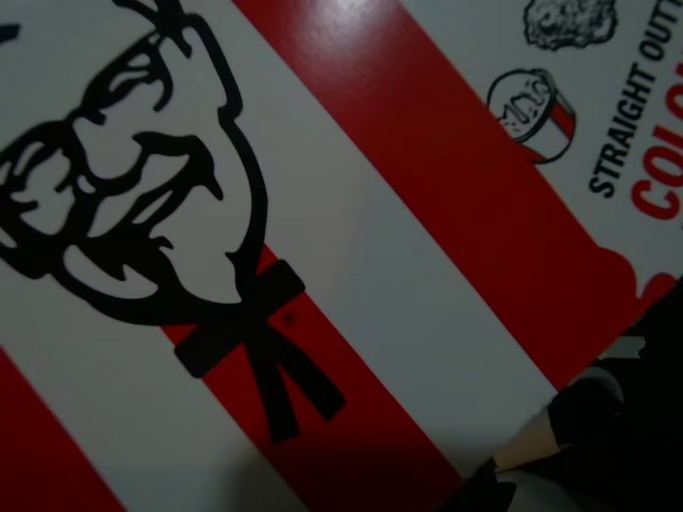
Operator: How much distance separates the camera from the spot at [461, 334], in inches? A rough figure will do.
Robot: 4 inches
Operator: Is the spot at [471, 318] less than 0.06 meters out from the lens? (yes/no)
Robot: no
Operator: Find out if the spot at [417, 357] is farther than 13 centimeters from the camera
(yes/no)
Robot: no
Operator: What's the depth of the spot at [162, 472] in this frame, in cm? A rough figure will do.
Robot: 10 centimeters
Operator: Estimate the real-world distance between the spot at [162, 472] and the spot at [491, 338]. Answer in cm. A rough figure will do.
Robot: 9 centimeters
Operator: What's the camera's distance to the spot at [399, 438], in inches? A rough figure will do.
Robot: 4 inches
